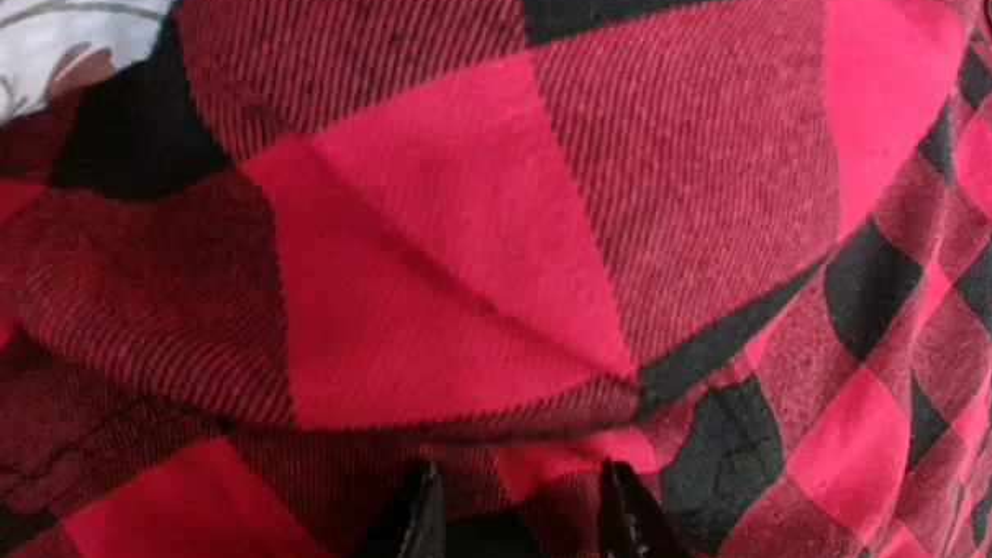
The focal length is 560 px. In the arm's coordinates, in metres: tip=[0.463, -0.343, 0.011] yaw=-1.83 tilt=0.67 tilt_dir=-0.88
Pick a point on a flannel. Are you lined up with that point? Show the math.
Flannel: at (512, 182)
Where the gripper would land if lowered vertically: (513, 480)
Error right in the picture: about -0.016 m
Error up in the picture: about 0.050 m
Picture right, in the arm's axes = (cos(yaw), sin(yaw)) = (cos(-1.83), sin(-1.83)) = (-0.256, -0.967)
Picture up, in the arm's axes = (-sin(yaw), cos(yaw)) = (0.967, -0.256)
Move = error right * picture right + error up * picture up = -0.016 * (-0.256, -0.967) + 0.050 * (0.967, -0.256) = (0.052, 0.003) m
Target = tip + move = (0.463, -0.343) + (0.052, 0.003) = (0.515, -0.340) m
Distance to move = sqrt(0.052^2 + 0.003^2) = 0.052 m
Lined up (within 0.02 m)? 0.052 >= 0.02, so no
